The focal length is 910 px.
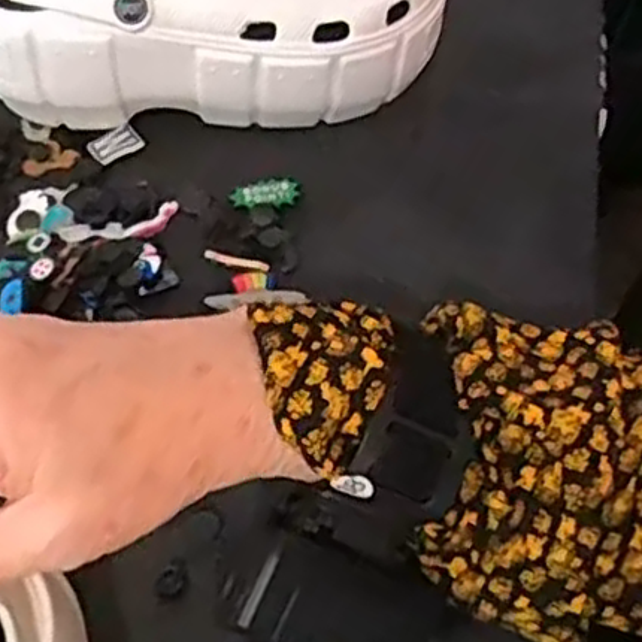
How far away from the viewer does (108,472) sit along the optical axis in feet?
0.82

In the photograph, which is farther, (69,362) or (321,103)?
(321,103)

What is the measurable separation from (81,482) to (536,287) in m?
0.25

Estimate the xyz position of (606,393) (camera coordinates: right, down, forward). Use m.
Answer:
(0.092, 0.022, 0.301)

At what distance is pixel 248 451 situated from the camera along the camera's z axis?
272 millimetres

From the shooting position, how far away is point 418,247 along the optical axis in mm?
441

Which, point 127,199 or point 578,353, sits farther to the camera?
point 127,199

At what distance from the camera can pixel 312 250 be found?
0.43m

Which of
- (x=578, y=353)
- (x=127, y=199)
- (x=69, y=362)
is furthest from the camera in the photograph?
(x=127, y=199)

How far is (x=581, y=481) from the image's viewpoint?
29.0cm

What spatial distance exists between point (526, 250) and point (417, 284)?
5.9 centimetres

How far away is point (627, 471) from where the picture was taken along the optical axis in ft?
1.00

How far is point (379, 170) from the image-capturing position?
1.530 feet

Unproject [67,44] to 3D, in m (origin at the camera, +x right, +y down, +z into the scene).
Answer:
(-0.124, -0.135, 0.430)

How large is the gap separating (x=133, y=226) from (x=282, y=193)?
2.95 inches

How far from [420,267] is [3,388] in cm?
23.6

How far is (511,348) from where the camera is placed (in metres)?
0.32

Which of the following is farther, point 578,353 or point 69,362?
point 578,353

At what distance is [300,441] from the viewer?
271 millimetres

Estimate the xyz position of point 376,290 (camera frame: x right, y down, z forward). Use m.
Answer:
(0.026, -0.015, 0.425)

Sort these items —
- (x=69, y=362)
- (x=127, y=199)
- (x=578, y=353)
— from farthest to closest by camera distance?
(x=127, y=199) > (x=578, y=353) > (x=69, y=362)

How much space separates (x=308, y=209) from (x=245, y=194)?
0.03 meters

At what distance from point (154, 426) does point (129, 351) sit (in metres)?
0.02
